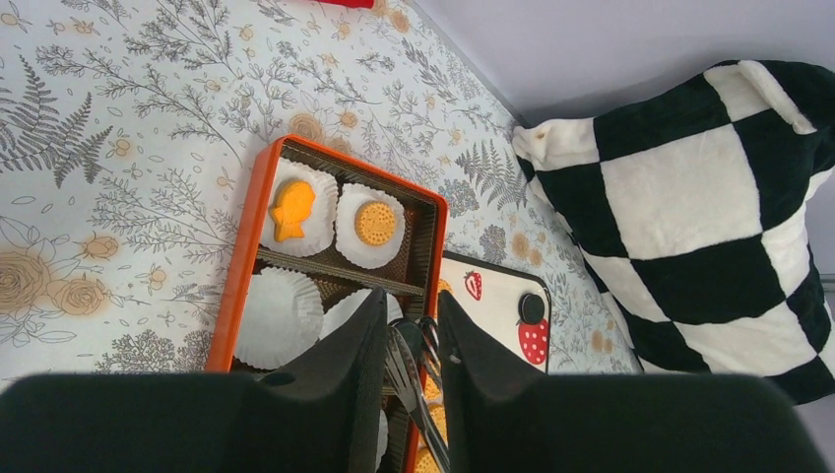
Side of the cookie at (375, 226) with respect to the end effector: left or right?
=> left
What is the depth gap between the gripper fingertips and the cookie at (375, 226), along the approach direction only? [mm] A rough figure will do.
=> 229
